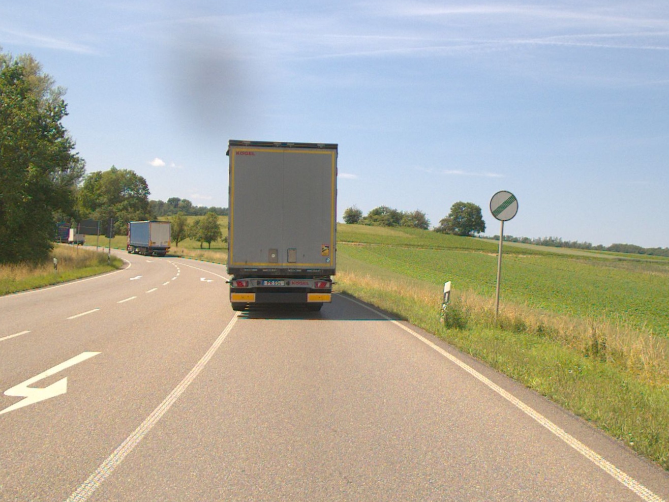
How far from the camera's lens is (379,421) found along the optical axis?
24.7 ft

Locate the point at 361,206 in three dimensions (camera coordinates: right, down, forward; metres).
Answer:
(0.62, -0.99, 19.01)

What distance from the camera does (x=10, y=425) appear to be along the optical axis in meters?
7.24

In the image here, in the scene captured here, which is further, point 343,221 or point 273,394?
point 343,221

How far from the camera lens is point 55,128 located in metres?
56.3

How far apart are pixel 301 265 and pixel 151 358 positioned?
281 inches

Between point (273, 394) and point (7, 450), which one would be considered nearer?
point (7, 450)

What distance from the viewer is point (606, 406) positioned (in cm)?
822

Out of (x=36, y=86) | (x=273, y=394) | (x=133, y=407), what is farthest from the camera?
(x=36, y=86)

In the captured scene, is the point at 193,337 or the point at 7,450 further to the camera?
the point at 193,337

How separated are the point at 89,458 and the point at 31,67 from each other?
6822 cm

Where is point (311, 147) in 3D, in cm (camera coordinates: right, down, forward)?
(-51, -224, 1876)

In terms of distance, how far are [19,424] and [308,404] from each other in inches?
109

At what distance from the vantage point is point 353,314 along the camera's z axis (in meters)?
20.9

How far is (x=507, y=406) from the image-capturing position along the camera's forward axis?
8.37m

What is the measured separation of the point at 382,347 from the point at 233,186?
6536 mm

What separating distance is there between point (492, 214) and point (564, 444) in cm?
983

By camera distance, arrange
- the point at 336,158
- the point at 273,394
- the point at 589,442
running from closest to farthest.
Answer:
1. the point at 589,442
2. the point at 273,394
3. the point at 336,158

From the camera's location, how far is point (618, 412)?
8161mm

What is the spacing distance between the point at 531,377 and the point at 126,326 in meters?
9.41

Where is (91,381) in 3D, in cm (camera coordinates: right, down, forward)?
(-287, 147, 979)

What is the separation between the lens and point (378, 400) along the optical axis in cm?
879

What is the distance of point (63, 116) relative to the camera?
57.5 m
